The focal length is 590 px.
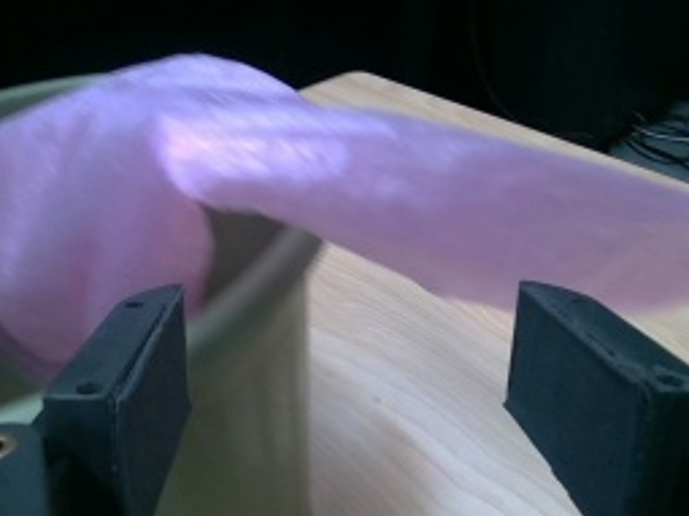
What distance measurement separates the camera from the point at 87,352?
0.073m

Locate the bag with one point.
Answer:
(339,201)

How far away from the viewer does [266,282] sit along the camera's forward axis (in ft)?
0.490

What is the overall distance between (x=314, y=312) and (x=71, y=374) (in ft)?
1.179

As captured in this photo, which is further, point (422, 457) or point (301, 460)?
point (422, 457)

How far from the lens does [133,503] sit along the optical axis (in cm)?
6.9

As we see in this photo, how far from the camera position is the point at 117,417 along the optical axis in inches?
2.51

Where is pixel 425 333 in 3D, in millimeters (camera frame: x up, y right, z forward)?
(-52, 54, 404)

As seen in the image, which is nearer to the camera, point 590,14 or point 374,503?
point 374,503

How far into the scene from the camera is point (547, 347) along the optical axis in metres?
0.091

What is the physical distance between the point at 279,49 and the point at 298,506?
1.558 m

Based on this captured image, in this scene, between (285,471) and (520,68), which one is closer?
(285,471)

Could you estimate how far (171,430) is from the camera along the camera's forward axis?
84mm

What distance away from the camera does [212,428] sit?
16.3 centimetres

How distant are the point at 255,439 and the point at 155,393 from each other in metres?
0.115

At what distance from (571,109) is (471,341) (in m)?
1.514

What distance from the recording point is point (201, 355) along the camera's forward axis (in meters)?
0.118

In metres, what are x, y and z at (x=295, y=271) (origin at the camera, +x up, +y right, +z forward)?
(-0.004, -0.013, 0.158)
